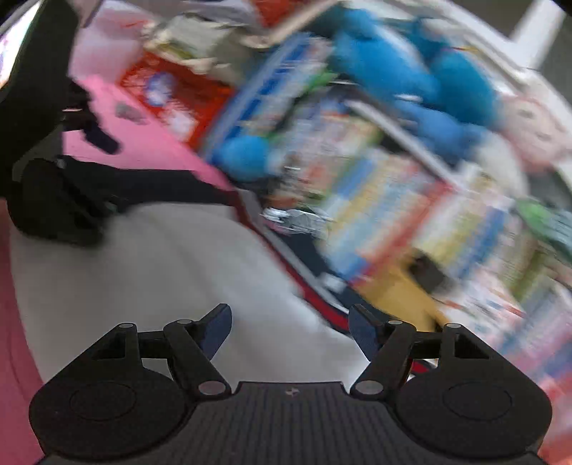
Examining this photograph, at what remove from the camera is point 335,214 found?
0.42m

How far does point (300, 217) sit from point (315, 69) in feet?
0.76

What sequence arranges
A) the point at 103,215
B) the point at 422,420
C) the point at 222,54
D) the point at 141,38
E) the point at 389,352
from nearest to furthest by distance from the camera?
the point at 422,420, the point at 389,352, the point at 103,215, the point at 222,54, the point at 141,38

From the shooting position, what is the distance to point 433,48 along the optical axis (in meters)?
0.29

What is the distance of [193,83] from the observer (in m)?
0.39

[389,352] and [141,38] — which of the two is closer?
[389,352]

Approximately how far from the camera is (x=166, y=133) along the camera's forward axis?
41.6 centimetres

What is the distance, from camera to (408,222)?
14.18 inches

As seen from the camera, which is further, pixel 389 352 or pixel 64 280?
pixel 64 280

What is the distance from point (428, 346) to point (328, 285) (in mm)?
233

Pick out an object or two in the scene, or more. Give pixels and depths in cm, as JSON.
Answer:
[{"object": "white cloth", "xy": [161, 279], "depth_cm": 18.8}]

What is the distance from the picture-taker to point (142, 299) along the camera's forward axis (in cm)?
16.4

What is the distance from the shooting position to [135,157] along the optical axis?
31.1cm

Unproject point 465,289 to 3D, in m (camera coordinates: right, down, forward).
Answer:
(0.243, 0.064, 0.320)

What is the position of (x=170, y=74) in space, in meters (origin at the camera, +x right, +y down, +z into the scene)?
(-0.239, -0.333, 0.412)

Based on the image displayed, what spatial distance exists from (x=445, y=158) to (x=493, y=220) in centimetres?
12.5

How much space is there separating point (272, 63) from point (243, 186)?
20.4 centimetres

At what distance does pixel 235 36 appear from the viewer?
0.32 meters
